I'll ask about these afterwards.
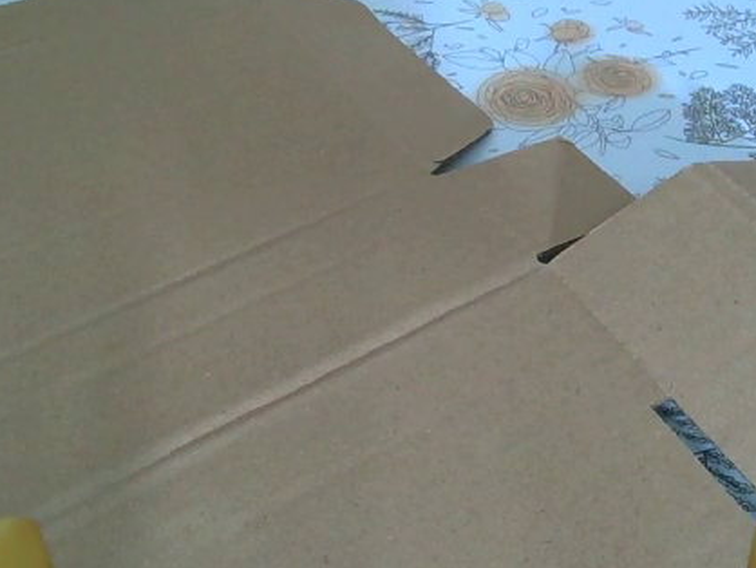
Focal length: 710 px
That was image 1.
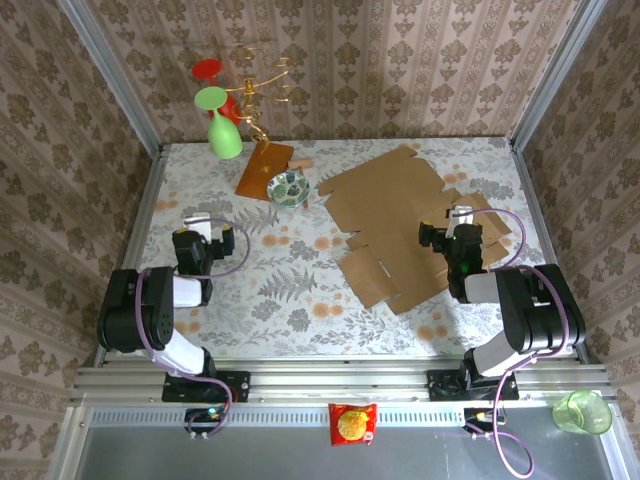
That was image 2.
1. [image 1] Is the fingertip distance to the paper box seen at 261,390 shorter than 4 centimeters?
No
